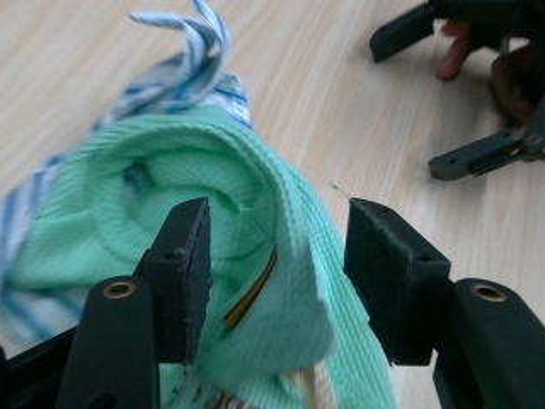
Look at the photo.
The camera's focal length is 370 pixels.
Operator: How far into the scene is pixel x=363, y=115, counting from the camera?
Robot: 23.3 centimetres.
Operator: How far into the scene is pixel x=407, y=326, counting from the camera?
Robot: 7.6 centimetres.
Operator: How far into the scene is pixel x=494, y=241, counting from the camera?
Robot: 21.6 centimetres.
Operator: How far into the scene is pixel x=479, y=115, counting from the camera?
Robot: 26.5 centimetres.
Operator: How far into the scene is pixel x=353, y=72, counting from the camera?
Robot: 24.9 centimetres.
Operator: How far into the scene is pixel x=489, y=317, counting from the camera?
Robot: 6.3 centimetres.
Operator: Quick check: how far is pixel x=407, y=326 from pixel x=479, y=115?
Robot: 23.8 centimetres.
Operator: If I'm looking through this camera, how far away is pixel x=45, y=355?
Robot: 6.0 centimetres.
